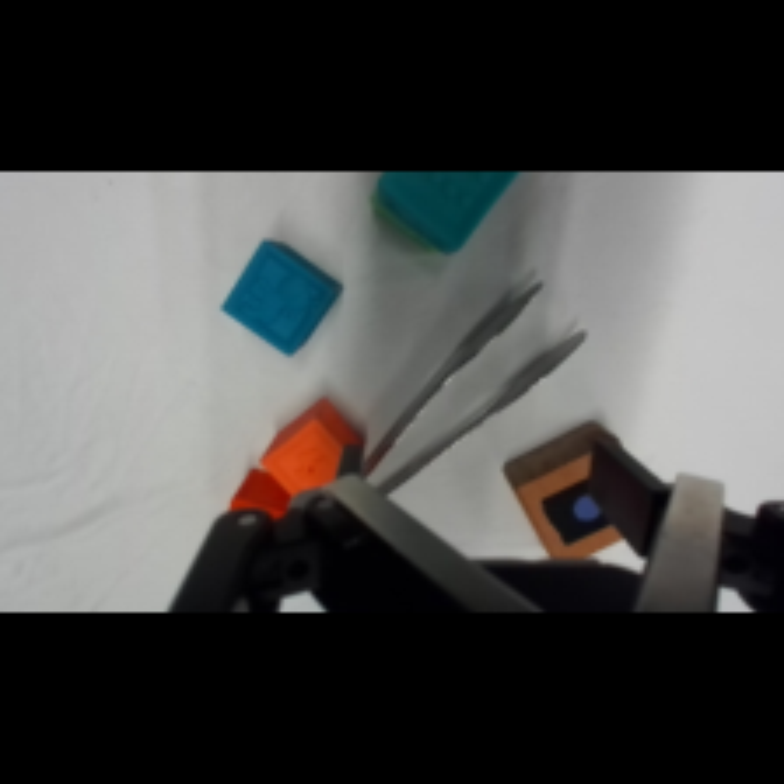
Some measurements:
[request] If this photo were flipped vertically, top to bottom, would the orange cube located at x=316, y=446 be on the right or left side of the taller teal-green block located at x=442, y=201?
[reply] left
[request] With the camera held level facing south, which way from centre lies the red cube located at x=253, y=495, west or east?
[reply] east
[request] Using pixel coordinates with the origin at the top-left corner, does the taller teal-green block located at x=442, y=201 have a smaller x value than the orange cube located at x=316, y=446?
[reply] no
